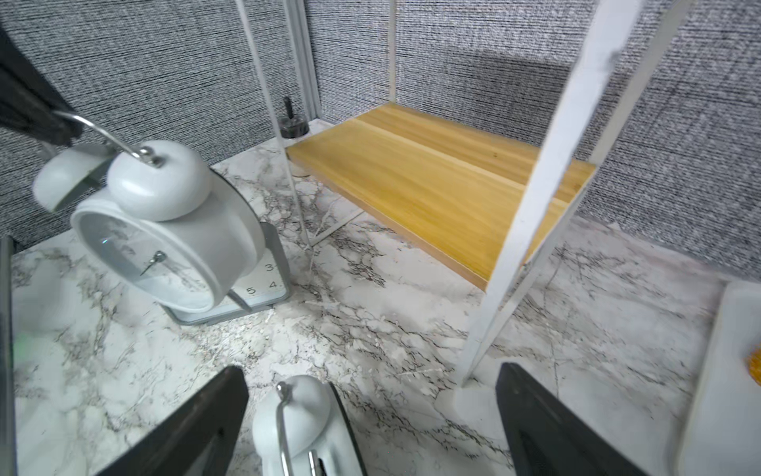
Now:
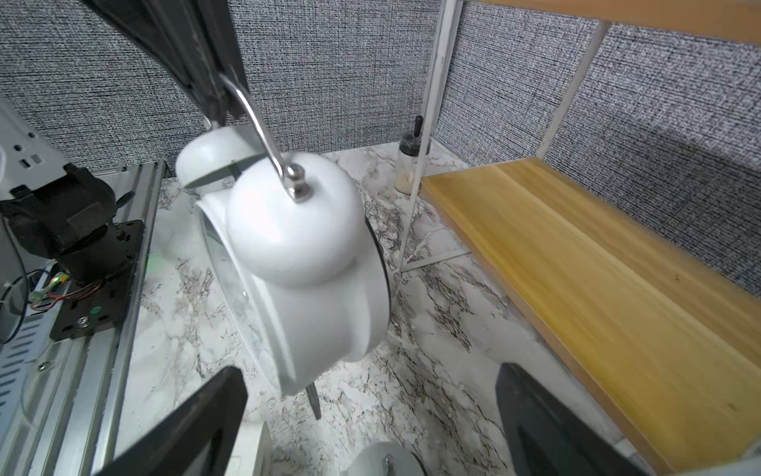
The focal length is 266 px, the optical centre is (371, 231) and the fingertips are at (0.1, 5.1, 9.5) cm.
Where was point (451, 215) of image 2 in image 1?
[318, 170]
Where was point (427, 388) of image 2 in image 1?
[353, 332]
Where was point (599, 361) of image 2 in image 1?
[441, 234]
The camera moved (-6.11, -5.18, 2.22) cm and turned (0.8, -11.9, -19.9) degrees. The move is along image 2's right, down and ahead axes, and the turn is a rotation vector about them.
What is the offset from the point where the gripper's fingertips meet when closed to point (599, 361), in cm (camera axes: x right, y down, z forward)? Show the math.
Match in image 1: (441, 234)
Lens distortion: small
With the camera's turn undone = (441, 234) rotated by (-0.8, 11.9, 19.9) degrees = (497, 274)
Shift in x = 497 - 599 = -102 px
Pixels from centre = 497 - 371 = 126 px
Depth = (focal length * move right - pixels from centre * move ahead) / shift = (266 * (-6.11) - 126 * 2.22) / (-102) = (-1625.26 - 279.72) / (-102) = -1904.98 / (-102) = 18.7 cm
Right of the camera: about 16.1 cm
Down from the camera: about 8.5 cm
From the fingertips = (right, down, depth) - fingertips = (16.1, 8.5, 18.7) - (0.1, 5.1, 9.5) = (16.0, 3.4, 9.2) cm
Would the fingertips close on that exact spot? no
